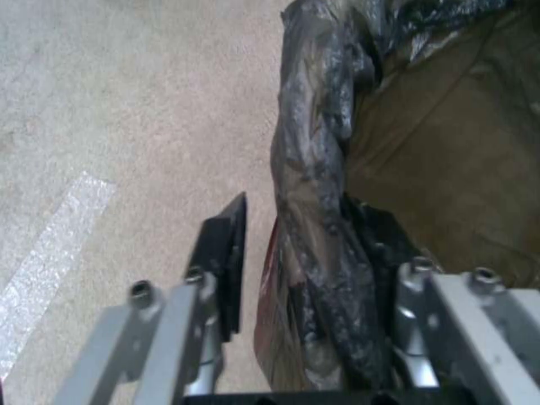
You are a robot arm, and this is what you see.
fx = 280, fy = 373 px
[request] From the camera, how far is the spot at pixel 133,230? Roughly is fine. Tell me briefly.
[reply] 277 millimeters.
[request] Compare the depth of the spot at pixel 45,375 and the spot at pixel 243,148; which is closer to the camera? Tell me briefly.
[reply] That would be the spot at pixel 45,375.
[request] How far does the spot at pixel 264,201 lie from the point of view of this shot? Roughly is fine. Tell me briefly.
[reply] Depth: 312 millimeters.
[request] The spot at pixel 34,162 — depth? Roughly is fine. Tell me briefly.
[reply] That's 278 millimeters.
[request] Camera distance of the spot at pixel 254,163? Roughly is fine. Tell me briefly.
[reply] It's roughly 323 millimeters from the lens.
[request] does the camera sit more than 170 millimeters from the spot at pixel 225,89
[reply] Yes.
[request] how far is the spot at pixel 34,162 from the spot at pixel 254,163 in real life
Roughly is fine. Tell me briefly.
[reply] Close to 225 millimeters.
